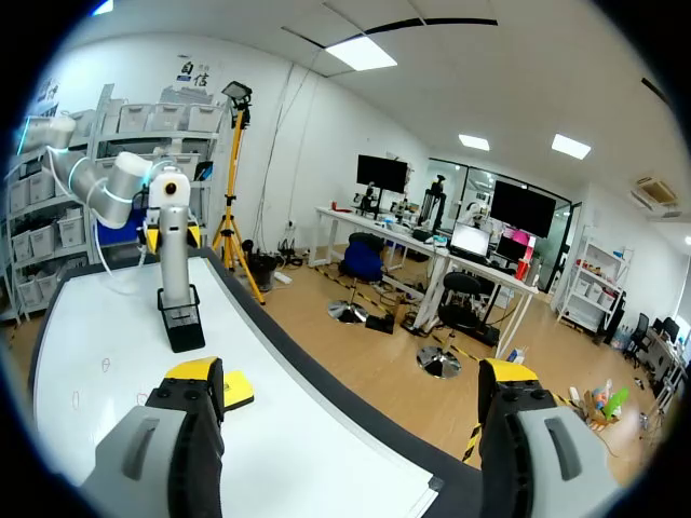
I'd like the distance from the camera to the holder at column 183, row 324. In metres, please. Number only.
0.30
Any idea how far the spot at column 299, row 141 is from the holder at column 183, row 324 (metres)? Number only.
2.91
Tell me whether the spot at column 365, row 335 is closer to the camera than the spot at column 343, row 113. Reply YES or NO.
YES
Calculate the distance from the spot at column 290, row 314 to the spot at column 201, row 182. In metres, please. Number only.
1.36
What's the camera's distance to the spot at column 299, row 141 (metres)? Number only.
2.63
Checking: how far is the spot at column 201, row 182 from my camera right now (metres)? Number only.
1.50
